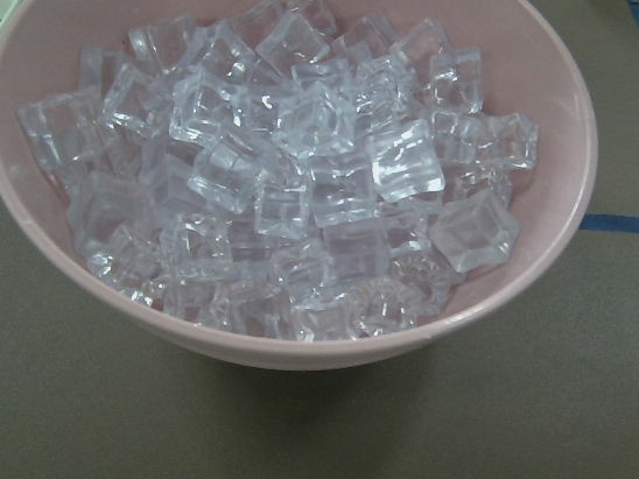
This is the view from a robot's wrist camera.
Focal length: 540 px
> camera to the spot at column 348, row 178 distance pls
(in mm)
205 millimetres or so.
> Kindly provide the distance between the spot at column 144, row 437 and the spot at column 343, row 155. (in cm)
It comes to 13.5 centimetres.
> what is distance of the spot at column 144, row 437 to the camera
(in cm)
It's 21.5 centimetres away.
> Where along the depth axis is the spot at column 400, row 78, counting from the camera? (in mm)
About 231 millimetres from the camera.
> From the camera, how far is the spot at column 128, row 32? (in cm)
About 23.0 centimetres from the camera.
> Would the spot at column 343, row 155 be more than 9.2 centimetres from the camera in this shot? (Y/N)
Y.
